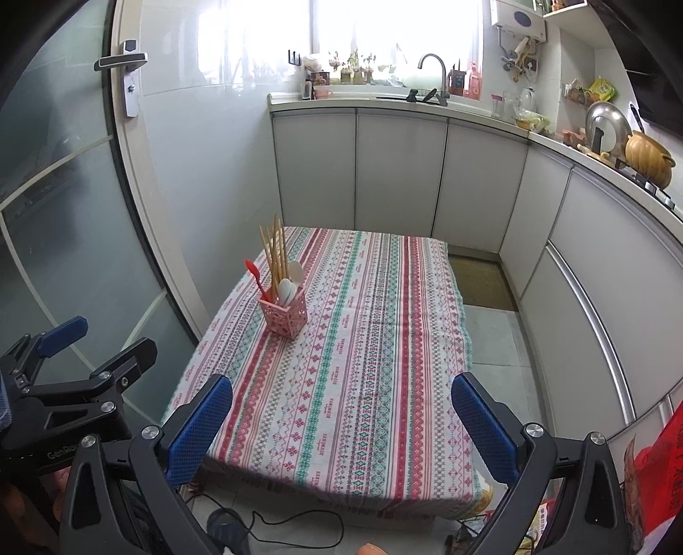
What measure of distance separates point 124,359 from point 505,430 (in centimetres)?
18.2

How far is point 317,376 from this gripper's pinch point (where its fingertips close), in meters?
0.40

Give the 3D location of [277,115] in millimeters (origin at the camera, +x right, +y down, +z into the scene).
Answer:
(-308, -873, 991)

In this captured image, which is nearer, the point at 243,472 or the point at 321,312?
the point at 243,472

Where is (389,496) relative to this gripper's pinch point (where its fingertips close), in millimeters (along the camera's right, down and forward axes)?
(76, 285, 208)

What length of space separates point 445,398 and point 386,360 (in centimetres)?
14.5

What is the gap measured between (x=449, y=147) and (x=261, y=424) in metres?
1.23

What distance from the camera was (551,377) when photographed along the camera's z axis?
2.200 feet

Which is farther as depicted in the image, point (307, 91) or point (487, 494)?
point (307, 91)

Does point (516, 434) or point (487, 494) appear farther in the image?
point (487, 494)

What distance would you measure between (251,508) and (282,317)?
0.57 m

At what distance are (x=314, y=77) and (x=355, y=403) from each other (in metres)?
1.78

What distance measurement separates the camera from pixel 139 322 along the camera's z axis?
1.426ft

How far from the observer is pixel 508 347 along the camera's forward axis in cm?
91.9

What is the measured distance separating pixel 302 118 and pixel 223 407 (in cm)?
126.1

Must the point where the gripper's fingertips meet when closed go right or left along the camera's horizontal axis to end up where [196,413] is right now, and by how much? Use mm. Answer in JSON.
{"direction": "left", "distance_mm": 58}

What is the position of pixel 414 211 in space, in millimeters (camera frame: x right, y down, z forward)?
(357, -438, 1227)

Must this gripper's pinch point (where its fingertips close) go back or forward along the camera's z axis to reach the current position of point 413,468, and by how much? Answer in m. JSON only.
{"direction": "forward", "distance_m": 0.240}

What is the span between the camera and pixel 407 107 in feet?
2.86

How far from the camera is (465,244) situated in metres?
1.28

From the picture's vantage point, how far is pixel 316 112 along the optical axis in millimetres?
965

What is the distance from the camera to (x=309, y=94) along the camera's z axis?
115.1 cm

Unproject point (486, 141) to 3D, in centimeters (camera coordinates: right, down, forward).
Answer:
(64.3, -71.3, 89.2)

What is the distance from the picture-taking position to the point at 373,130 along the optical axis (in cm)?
98.9

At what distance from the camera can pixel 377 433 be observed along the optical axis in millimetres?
421

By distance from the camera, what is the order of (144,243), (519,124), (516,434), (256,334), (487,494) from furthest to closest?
(519,124)
(256,334)
(144,243)
(487,494)
(516,434)

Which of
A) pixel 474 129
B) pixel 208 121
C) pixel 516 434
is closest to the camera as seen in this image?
pixel 516 434
